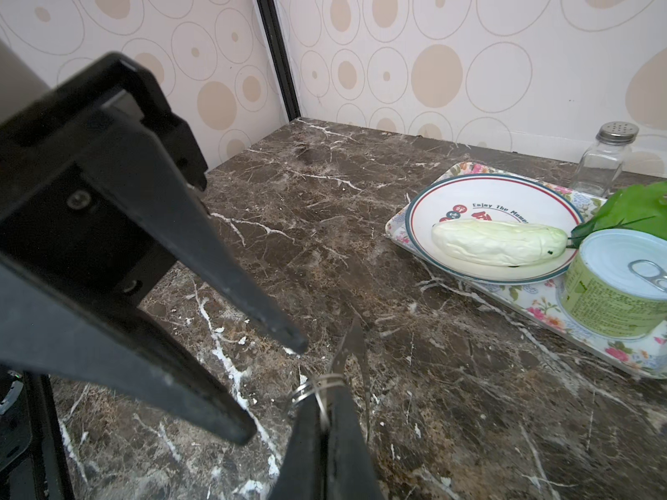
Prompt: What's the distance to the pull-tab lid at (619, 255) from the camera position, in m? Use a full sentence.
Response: The estimated depth of the pull-tab lid at (619, 255) from the camera is 0.251 m.

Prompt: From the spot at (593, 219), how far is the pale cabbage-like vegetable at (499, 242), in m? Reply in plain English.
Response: Straight-line distance, the spot at (593, 219) to the pale cabbage-like vegetable at (499, 242): 0.081 m.

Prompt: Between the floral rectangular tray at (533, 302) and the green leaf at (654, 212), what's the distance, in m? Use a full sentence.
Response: The 3D distance between the floral rectangular tray at (533, 302) and the green leaf at (654, 212) comes to 0.118 m.

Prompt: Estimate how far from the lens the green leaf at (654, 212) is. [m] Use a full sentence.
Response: The range from the camera to the green leaf at (654, 212) is 0.247 m.

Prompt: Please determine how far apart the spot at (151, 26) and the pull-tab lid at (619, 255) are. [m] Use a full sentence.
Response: Measured point to point, the spot at (151, 26) and the pull-tab lid at (619, 255) are 0.804 m apart.

